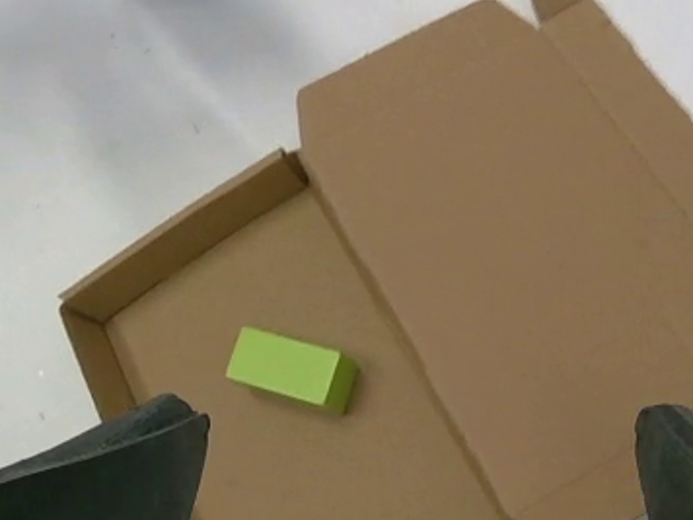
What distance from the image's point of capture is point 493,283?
317 mm

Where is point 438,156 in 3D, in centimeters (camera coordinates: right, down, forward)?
(4.2, -4.6, 34.6)

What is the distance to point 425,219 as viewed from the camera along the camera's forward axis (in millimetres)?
335

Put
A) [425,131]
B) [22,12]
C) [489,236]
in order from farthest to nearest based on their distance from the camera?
[22,12], [425,131], [489,236]

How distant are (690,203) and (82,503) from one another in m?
0.288

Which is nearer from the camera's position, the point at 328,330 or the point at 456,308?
the point at 456,308

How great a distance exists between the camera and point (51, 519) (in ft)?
0.305

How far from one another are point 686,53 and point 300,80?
0.191 metres

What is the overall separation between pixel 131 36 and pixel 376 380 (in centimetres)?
25.5

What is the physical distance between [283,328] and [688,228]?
0.189 m

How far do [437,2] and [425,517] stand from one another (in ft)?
0.833

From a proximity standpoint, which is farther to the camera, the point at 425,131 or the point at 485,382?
the point at 425,131

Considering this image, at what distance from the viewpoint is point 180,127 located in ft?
1.406

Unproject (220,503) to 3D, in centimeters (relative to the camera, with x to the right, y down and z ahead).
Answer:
(-5.7, 11.2, 35.1)

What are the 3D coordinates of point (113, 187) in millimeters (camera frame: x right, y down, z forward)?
(-124, -38, 431)

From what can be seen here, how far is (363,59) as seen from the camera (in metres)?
0.372

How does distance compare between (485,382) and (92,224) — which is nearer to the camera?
(485,382)

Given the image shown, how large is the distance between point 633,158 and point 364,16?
163 millimetres

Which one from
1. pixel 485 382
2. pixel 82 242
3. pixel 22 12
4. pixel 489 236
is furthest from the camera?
pixel 22 12

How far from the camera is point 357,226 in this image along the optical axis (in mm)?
340

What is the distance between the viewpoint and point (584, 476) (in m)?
0.278

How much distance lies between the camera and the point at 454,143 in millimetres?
347

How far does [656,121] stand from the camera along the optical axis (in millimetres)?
336
